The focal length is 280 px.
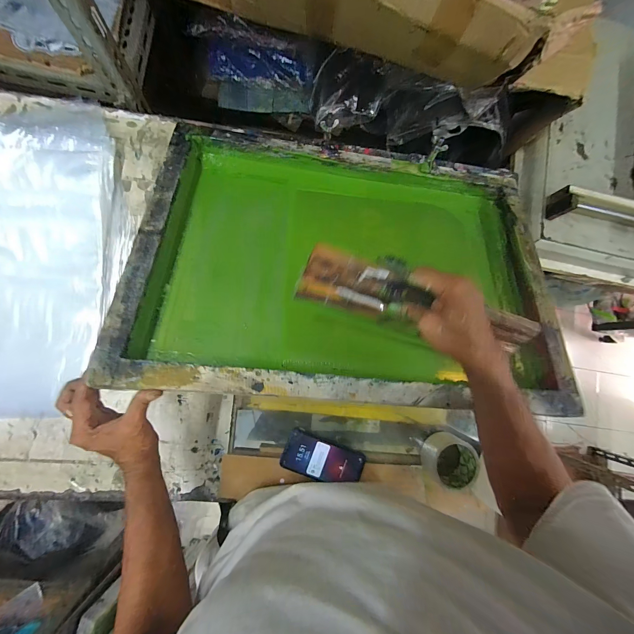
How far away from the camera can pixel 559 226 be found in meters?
0.628

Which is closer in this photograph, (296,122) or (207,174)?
(207,174)

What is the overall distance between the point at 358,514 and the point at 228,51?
0.942 m

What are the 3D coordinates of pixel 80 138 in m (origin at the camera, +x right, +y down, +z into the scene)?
(-0.416, -0.315, 0.487)

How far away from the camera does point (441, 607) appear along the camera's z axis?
18.4 centimetres

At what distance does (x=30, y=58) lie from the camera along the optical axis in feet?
1.557

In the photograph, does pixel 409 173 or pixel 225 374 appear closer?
pixel 225 374

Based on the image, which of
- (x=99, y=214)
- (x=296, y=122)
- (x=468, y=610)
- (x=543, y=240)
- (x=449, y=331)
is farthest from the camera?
(x=296, y=122)

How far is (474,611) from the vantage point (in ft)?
0.598

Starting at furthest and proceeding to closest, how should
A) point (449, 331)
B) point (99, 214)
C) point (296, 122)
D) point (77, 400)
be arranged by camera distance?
1. point (296, 122)
2. point (99, 214)
3. point (77, 400)
4. point (449, 331)

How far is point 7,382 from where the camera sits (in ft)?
1.542

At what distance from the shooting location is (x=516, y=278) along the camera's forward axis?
0.495m

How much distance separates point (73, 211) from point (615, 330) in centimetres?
194.2

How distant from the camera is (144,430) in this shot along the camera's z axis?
351mm

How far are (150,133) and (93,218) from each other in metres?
0.199

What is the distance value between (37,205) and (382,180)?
618 millimetres

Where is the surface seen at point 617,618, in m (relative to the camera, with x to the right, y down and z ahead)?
(0.187, 0.187, 0.171)

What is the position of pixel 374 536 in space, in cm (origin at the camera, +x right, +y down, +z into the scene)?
(5.3, 20.2, 25.5)

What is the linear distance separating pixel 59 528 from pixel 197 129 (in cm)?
141.5

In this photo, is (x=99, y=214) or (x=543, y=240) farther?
(x=543, y=240)

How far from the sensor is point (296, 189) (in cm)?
51.4

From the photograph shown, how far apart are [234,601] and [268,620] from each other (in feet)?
0.135

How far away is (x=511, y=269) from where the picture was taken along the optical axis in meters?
0.513
